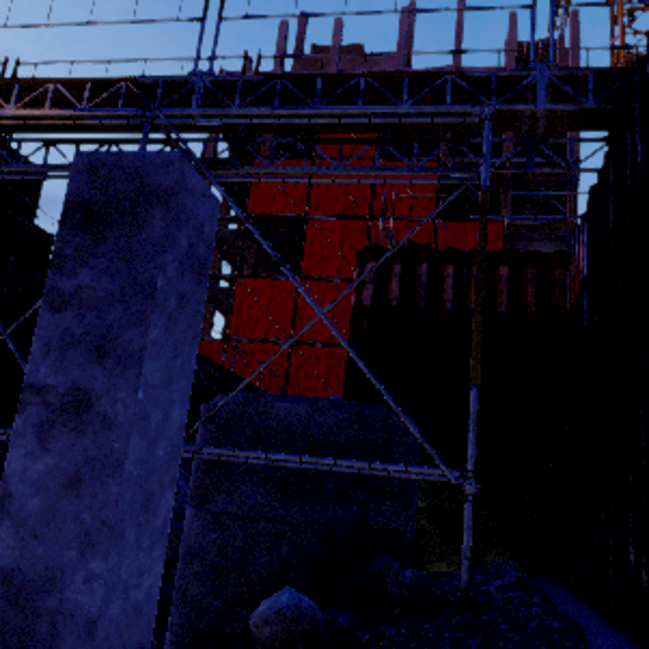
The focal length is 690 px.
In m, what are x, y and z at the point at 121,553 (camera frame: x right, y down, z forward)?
(-0.92, 1.04, 3.19)

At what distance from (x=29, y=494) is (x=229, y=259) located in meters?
48.8

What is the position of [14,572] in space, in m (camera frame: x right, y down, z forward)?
(-1.39, 1.11, 3.14)

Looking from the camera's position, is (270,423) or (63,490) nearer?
(63,490)

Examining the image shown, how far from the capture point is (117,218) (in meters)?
3.52

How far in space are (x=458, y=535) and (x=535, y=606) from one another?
4.32 metres

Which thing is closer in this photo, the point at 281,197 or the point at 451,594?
the point at 451,594

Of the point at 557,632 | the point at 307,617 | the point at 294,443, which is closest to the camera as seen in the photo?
the point at 557,632

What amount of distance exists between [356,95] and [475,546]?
693cm

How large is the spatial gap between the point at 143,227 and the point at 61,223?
0.46 m

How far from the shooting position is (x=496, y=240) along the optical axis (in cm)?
3973

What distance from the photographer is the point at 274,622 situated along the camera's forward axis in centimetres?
611

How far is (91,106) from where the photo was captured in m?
8.63

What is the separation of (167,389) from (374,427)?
20.1 ft

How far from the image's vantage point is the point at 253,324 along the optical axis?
41449 mm

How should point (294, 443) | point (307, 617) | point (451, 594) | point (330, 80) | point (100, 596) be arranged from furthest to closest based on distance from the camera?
point (294, 443) → point (330, 80) → point (451, 594) → point (307, 617) → point (100, 596)

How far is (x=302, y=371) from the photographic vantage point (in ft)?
131

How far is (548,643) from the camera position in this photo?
17.3 feet

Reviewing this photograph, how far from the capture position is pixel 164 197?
350 centimetres

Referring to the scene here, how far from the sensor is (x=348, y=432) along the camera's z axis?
30.2 feet

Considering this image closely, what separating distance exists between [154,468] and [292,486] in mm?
5694

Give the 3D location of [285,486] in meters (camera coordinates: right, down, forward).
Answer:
(-0.50, 2.09, 8.98)

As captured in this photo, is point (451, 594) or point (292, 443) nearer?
point (451, 594)
